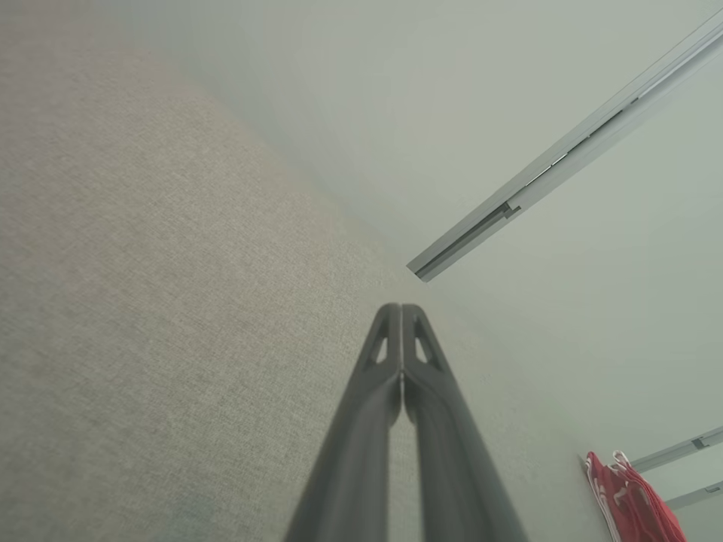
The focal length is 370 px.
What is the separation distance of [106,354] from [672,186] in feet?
2.80

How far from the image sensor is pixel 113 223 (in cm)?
21.2

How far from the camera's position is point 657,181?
0.63m

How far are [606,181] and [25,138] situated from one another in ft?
2.54

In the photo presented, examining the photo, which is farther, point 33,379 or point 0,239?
point 0,239

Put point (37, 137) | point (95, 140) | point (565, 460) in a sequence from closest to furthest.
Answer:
point (37, 137), point (95, 140), point (565, 460)

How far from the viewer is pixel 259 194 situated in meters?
0.33

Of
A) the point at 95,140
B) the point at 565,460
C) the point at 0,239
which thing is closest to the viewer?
the point at 0,239

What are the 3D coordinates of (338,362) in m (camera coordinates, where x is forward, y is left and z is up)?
(0.259, 0.016, -0.064)

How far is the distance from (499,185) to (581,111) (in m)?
0.18

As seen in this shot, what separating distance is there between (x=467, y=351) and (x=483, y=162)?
1.289ft

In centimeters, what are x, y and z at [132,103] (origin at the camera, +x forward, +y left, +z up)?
(29.4, 16.8, 12.4)

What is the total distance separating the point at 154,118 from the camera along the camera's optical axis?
11.71 inches

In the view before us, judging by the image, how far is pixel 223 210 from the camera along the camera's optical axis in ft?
0.92

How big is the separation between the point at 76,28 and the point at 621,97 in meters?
0.72

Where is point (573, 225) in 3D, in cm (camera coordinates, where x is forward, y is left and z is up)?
(69.9, -42.5, 9.2)

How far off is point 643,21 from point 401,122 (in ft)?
1.32

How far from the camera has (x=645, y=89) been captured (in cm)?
56.3

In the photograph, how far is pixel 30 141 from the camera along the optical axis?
8.32 inches

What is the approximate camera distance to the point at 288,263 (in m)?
0.29

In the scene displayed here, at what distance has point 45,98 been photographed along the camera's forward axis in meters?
0.24

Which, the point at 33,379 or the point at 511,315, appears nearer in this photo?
the point at 33,379

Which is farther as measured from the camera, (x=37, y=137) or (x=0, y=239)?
(x=37, y=137)
